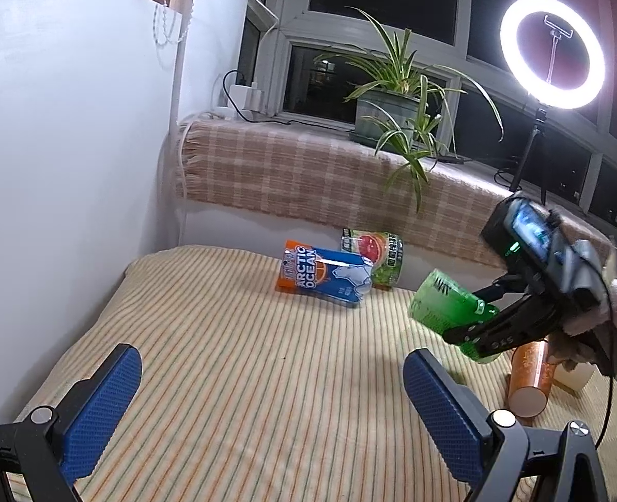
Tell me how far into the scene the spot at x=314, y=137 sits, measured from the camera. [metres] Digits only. 0.491
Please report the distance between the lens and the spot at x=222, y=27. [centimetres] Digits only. 52.7
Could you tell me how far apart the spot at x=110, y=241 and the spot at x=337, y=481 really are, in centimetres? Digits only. 39.4
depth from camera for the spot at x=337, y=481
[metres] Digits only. 0.203
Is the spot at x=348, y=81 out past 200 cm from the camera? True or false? false
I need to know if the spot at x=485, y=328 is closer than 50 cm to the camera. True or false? true
